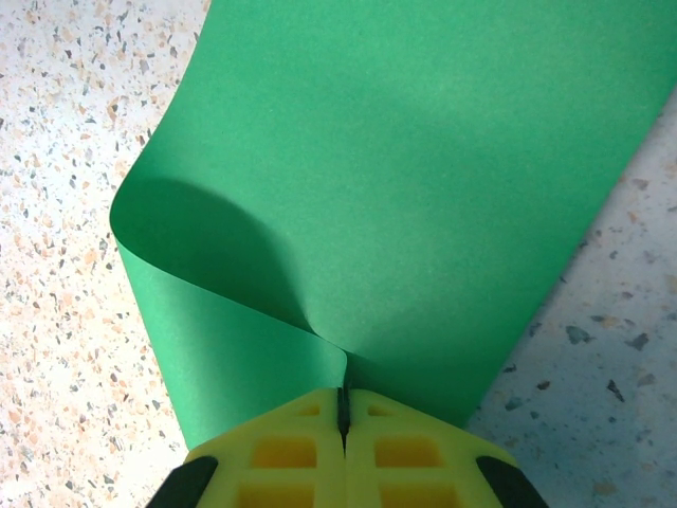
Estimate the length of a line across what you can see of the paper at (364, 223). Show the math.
True span ≈ 10.8 cm
Edge pixels: (111, 223), (588, 223)
Apparent span = 588 - 111 = 477 px
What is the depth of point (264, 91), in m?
0.095
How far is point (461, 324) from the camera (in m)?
0.084
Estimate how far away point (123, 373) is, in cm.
11.9
